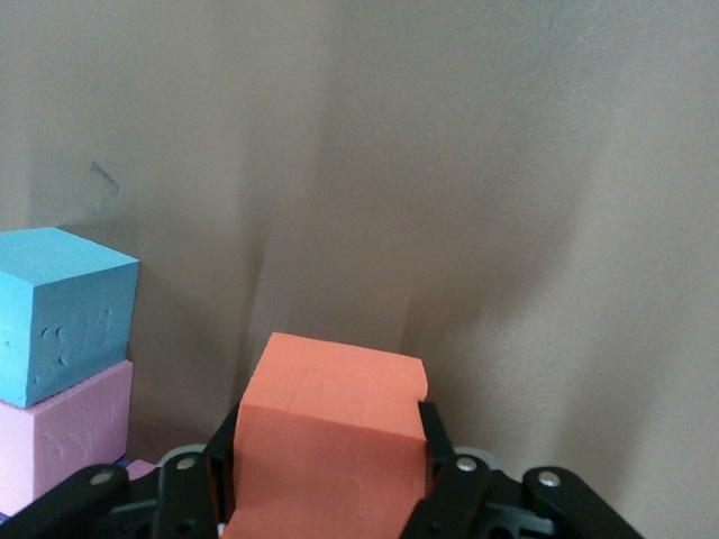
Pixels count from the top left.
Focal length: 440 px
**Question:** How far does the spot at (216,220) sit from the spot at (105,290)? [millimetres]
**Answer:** approx 65 mm

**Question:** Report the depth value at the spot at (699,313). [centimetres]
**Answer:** About 17.1 cm.

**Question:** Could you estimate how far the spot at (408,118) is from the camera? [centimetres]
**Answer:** 18.3 cm.

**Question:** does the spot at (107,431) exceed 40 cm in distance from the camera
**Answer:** no

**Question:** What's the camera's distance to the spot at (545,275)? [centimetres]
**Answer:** The camera is 18.2 cm from the spot at (545,275).

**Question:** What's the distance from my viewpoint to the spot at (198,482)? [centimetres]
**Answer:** Maybe 10.5 cm.

